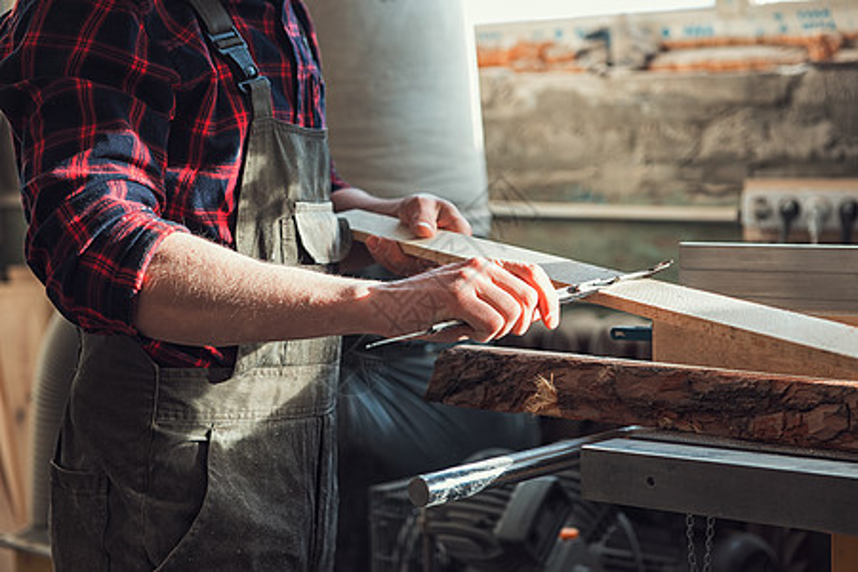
the metal machine part seen at (500, 469) depth value: 1.3 m
depth to the metal strap buckle seen at (237, 54): 1.4 m
distance from camera to pixel (592, 378): 1.3 m
pixel (155, 138) z-depth: 1.4 m
pixel (216, 454) distance from viewpoint: 1.4 m
lens-to-pixel (220, 4) distance: 1.4 m
